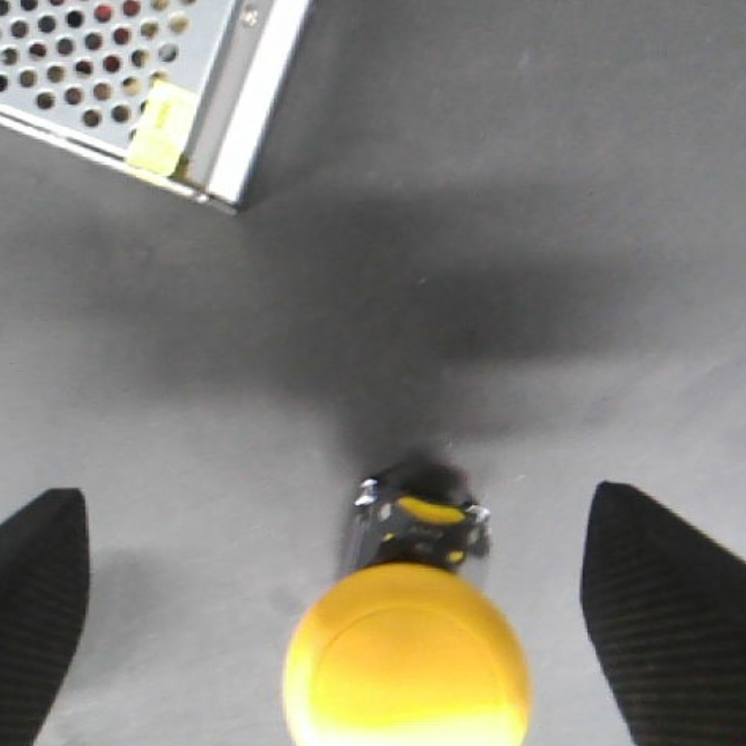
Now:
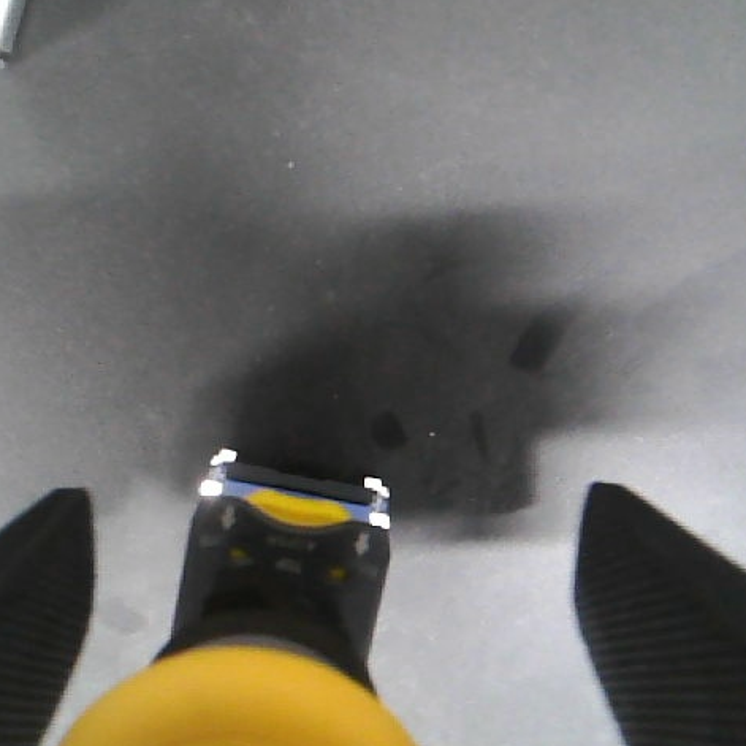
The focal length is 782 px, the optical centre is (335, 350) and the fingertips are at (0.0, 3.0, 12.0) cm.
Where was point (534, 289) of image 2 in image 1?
[598, 372]
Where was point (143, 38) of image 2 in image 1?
[326, 197]
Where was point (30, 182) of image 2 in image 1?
[247, 295]
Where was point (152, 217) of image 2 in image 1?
[326, 317]
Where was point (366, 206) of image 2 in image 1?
[475, 309]
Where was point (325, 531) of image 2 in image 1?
[449, 525]
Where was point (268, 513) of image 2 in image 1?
[411, 512]
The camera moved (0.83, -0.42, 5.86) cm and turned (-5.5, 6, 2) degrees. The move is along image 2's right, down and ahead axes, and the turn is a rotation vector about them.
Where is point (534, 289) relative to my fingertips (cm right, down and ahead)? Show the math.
Match in image 1: (598, 372)
Lens distortion: small
With the camera's turn undone = (598, 372) rotated by (5.5, -6, -2) degrees = (509, 290)
Disparity in x = 509 − 534 = -25 px
Pixels from centre = 509 − 335 = 174 px
Depth = (focal length × move right − pixels from centre × move ahead) ÷ disparity = (782 × 0.83 − 174 × 5.86) ÷ (-25) = (649.06 − 1019.64) ÷ (-25) = -370.58 ÷ (-25) = 14.8 cm
Right of the camera = (x − centre x) × depth ÷ focal length = (534 − 335) × 14.8 ÷ 782 = 3.8 cm
Down from the camera = (y − centre y) × depth ÷ focal length = (289 − 350) × 14.8 ÷ 782 = -1.2 cm
From the fingertips = (right, down, depth) − fingertips = (3.8, -1.2, 14.8) − (0.0, 3.0, 12.0) = (3.8, -4.2, 2.8) cm
Would closing now pinch that exact spot? no
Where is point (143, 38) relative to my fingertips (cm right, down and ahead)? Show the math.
Match in image 1: (326, 197)
Lens distortion: small
With the camera's turn undone = (326, 197) rotated by (5.5, -6, -2) degrees = (236, 118)
Disparity in x = 236 − 143 = 93 px
Pixels from centre = 236 − 335 = -99 px
Depth = (focal length × move right − pixels from centre × move ahead) ÷ disparity = (782 × 0.83 − (-99) × 5.86) ÷ 93 = (649.06 − (-580.14)) ÷ 93 = 1229.2 ÷ 93 = 13.2 cm
Right of the camera = (x − centre x) × depth ÷ focal length = (143 − 335) × 13.2 ÷ 782 = -3.2 cm
Down from the camera = (y − centre y) × depth ÷ focal length = (38 − 350) × 13.2 ÷ 782 = -5.3 cm
From the fingertips = (right, down, depth) − fingertips = (-3.2, -5.3, 13.2) − (0.0, 3.0, 12.0) = (-3.2, -8.3, 1.2) cm
Would closing now pinch that exact spot? no
